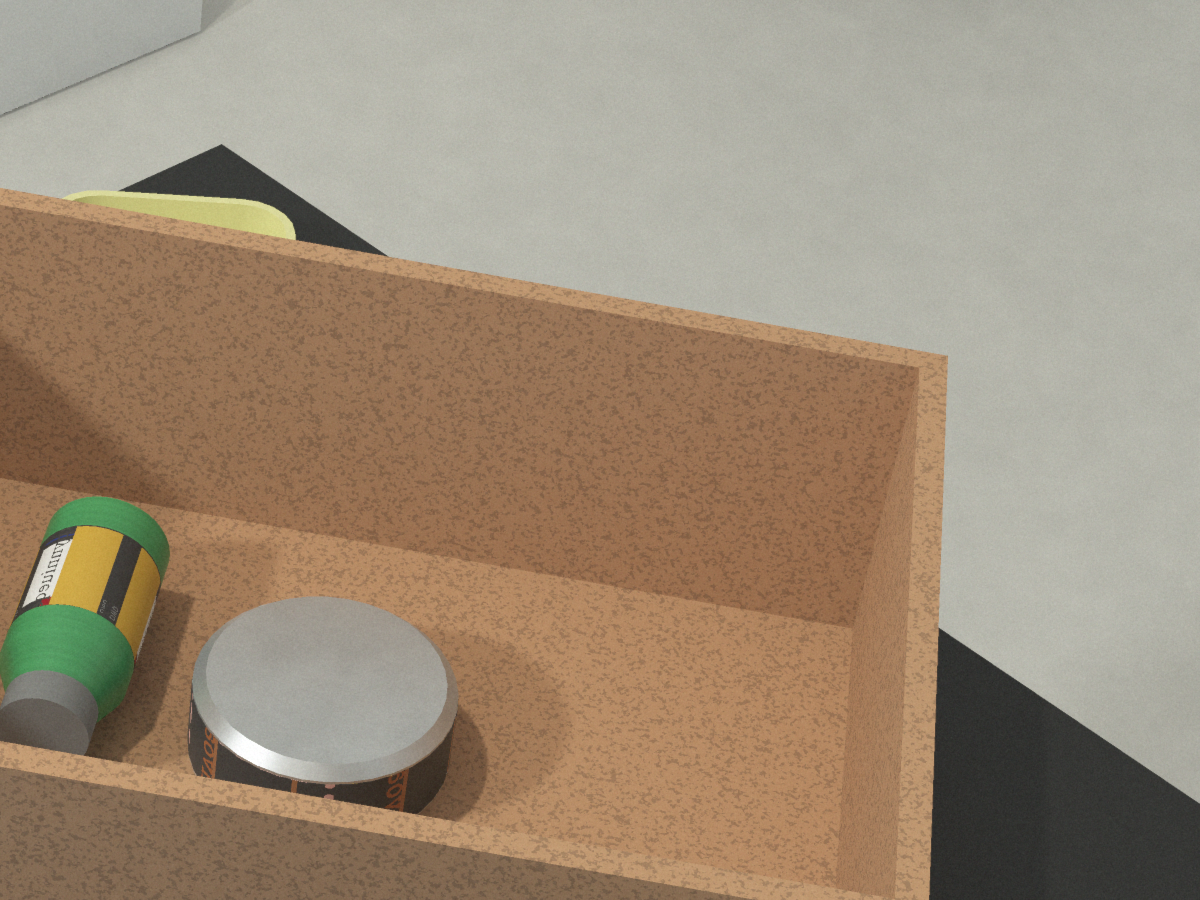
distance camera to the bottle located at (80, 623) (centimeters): 101.3
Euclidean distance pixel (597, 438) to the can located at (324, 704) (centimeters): 14.2
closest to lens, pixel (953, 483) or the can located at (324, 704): can located at (324, 704)
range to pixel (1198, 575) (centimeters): 224.4
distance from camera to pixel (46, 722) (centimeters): 99.9
